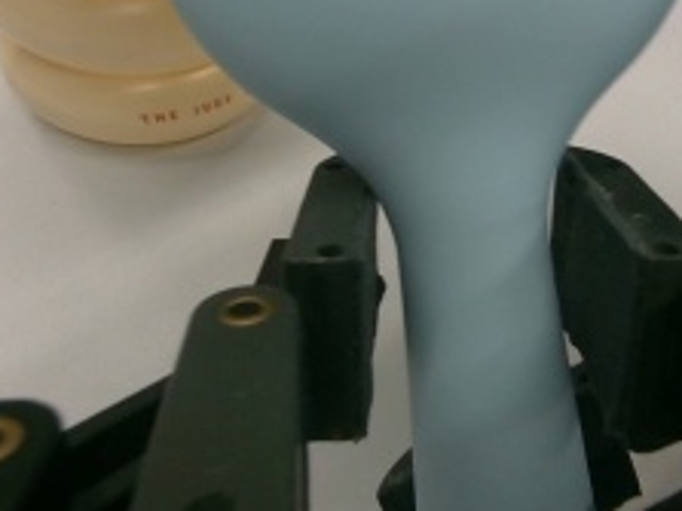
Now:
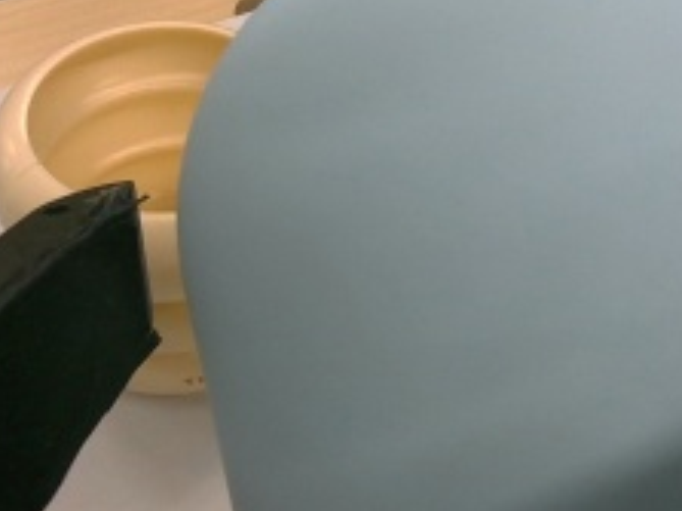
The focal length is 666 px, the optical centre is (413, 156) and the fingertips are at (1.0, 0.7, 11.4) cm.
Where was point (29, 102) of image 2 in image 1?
out of view
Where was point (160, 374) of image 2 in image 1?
[113, 110]
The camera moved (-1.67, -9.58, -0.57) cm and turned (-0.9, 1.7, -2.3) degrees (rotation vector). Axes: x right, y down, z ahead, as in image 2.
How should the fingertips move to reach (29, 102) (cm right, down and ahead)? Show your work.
Same point in image 1: out of view, so can't triangulate
Estimated depth: about 19.3 cm
Right of the camera = (x - centre x) * depth / focal length = (29 - 413) * 19.3 / 666 = -11.1 cm
Down from the camera = (y - centre y) * depth / focal length = (102 - 156) * 19.3 / 666 = -1.6 cm
Offset = (right, down, depth) - fingertips = (-11.1, -1.6, 19.3) - (1.0, 0.7, 11.4) = (-12.1, -2.3, 7.9) cm
Would closing now pinch that exact spot? no
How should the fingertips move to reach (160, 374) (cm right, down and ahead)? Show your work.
Same point in image 1: (113, 110)
Lens distortion: small
Corrected for the turn = (113, 110) rotated by (0.9, -1.7, 2.3) degrees = (91, 86)
Disparity in y = 86 - 374 = -288 px
Pixels from centre = 86 - 156 = -70 px
Depth = (focal length * move down - pixels from centre * move ahead) / disparity = (666 * (-9.58) - (-70) * (-0.57)) / (-288) = (-6380.28 - 39.9) / (-288) = -6420.18 / (-288) = 22.3 cm
Right of the camera = (x - centre x) * depth / focal length = (160 - 413) * 22.3 / 666 = -8.5 cm
Down from the camera = (y - centre y) * depth / focal length = (374 - 156) * 22.3 / 666 = 7.3 cm
Offset = (right, down, depth) - fingertips = (-8.5, 7.3, 22.3) - (1.0, 0.7, 11.4) = (-9.5, 6.6, 10.9) cm
Would closing now pinch that exact spot? no
